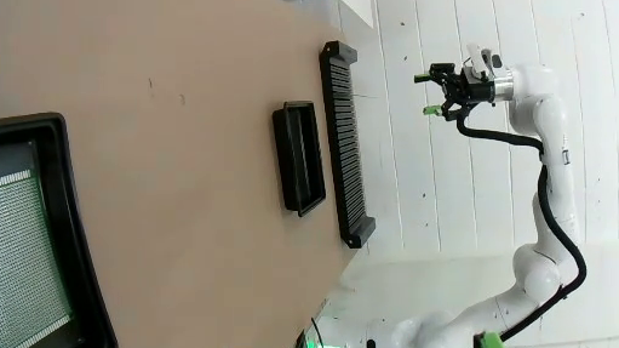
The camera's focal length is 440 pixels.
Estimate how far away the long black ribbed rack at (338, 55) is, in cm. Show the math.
Real span ≈ 47.8 cm
Edges: (336, 41), (358, 246)
Span in the image = √((358 - 336)² + (246 - 41)²) = 206 px
Depth = focal length · real span / span in the image = 440 · 47.8 / 206 = 102.1 cm
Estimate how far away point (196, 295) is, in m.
0.46
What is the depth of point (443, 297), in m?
2.21
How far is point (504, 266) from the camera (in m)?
2.12
